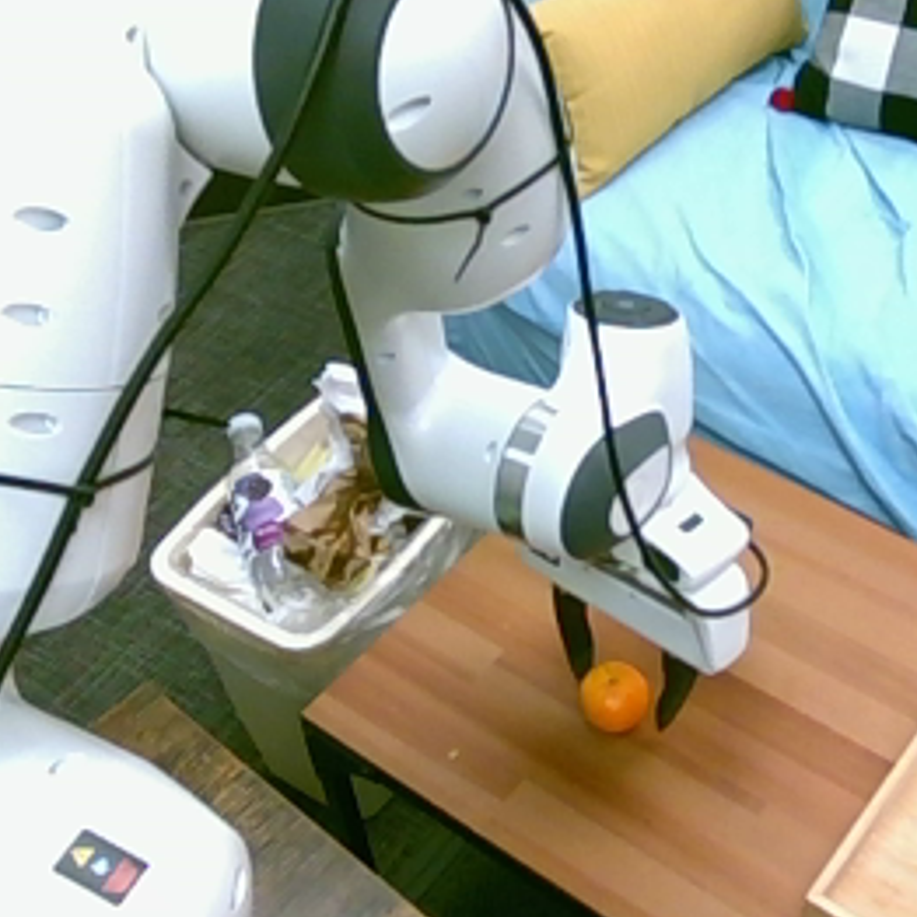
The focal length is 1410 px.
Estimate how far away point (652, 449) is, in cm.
84.8
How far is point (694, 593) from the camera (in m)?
0.95
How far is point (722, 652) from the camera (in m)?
0.98
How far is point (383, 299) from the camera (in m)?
0.72
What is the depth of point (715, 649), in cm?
97.1
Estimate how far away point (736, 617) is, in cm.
97.4
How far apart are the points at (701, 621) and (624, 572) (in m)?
0.08
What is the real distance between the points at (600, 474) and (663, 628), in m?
0.21
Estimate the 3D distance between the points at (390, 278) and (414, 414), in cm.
14.2
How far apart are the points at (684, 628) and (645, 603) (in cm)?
3.5
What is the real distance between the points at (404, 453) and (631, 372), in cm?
14.7
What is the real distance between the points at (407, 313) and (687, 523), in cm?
30.4
